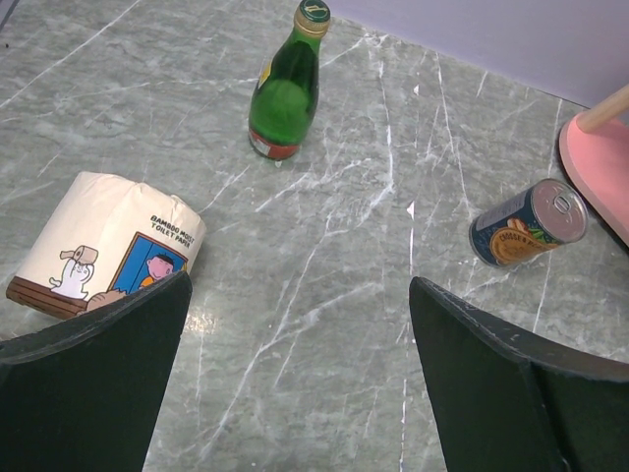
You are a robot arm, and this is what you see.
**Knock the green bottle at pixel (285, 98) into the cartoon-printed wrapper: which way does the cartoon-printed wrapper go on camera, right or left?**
left

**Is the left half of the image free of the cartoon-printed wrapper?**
no

